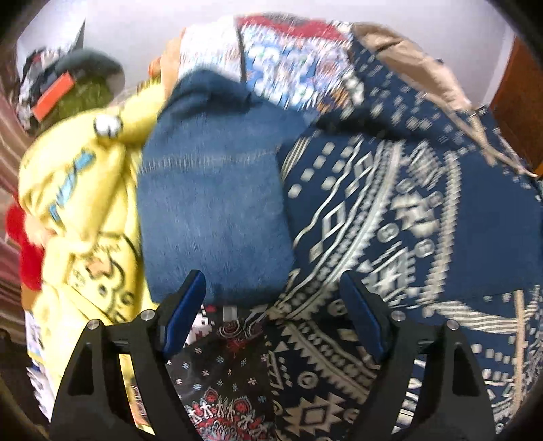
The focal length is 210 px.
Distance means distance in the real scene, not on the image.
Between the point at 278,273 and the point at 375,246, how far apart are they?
7.2 cm

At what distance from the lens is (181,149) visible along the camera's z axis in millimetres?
198

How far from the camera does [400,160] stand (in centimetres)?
15.1

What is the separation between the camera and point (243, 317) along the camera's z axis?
0.15m

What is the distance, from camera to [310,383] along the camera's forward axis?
0.10 m

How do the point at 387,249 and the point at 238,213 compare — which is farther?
the point at 238,213

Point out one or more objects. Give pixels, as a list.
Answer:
- yellow cartoon blanket (81, 204)

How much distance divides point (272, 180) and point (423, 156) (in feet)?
0.49

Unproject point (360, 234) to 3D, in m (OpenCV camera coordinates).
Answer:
(0.061, 0.010, 0.132)

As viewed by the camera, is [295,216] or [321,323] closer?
[321,323]

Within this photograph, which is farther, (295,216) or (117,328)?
(295,216)

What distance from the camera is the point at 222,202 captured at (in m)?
0.18

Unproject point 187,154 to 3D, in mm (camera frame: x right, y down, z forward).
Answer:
(-88, -68, 198)

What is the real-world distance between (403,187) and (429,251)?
55 millimetres

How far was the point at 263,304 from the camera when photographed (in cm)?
15.2

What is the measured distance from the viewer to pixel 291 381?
0.10 metres

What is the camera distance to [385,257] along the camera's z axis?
0.397ft

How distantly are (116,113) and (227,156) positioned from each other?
0.17 meters
